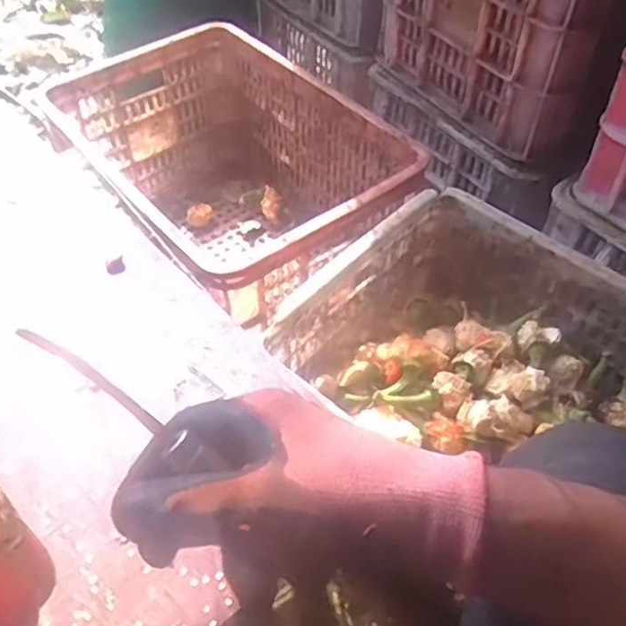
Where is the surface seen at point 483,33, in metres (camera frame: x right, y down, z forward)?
(0.210, -0.344, 0.800)

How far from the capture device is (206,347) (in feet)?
1.841

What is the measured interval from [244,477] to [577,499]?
141 mm

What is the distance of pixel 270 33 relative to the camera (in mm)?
1185

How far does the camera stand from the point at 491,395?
73.8cm

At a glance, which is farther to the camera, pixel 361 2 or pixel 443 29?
pixel 361 2

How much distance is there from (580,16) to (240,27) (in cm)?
58.5

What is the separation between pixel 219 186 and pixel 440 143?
461 mm

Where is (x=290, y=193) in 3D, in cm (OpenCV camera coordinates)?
(-4.2, -22.1, 119.4)

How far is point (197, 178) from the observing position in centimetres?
122.4

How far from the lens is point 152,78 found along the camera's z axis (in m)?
1.089

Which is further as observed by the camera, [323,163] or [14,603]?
[323,163]

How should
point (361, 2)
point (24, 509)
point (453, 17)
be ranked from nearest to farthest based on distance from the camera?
point (24, 509) < point (453, 17) < point (361, 2)

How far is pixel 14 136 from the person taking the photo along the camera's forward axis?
0.765 metres

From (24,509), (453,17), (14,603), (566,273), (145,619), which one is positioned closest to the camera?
(14,603)

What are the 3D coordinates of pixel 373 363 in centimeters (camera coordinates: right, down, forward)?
(7.1, 6.0, 77.0)

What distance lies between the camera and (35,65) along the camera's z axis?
5.027 feet

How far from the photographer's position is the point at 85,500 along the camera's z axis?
47.0 centimetres

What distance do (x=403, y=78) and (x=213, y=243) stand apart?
428 millimetres

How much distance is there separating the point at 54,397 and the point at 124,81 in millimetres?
705

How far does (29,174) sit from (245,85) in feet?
1.664

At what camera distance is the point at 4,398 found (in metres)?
0.528

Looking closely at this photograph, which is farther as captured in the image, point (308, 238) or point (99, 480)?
point (308, 238)
